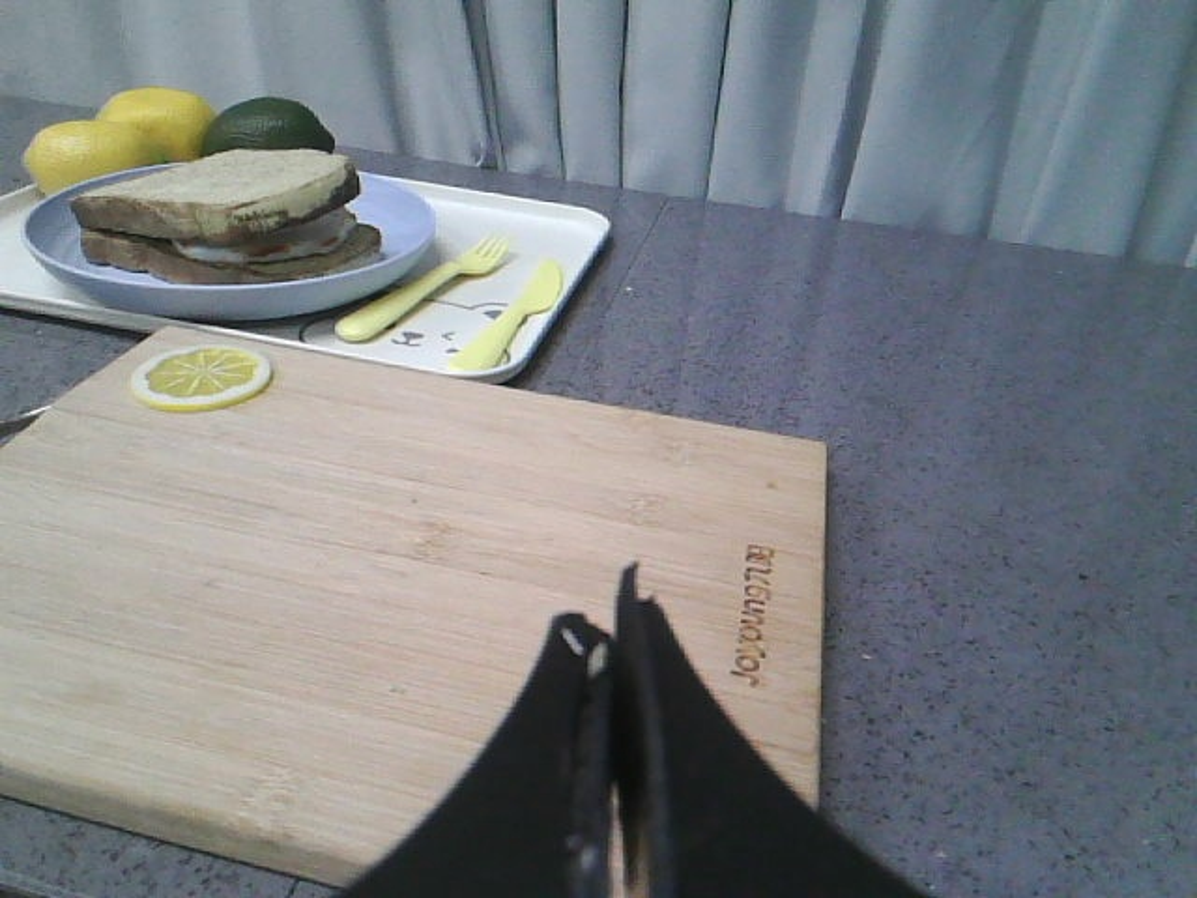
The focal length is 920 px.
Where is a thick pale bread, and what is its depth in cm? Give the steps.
Pixel: (227, 197)
Opposite edges: (111, 231), (352, 162)
Apparent size = √((352 − 111)² + (231 − 162)²) = 251 px
Actual size ≈ 13.3 cm
Distance = focal length × actual size / apparent size = 920 × 13.3 / 251 = 48.7 cm
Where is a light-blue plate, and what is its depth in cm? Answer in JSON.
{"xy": [384, 204], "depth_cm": 63.0}
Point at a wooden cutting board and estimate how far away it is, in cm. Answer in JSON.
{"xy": [281, 603], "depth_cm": 30.7}
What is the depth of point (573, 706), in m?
0.088
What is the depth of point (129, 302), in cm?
47.3
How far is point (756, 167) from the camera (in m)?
0.732
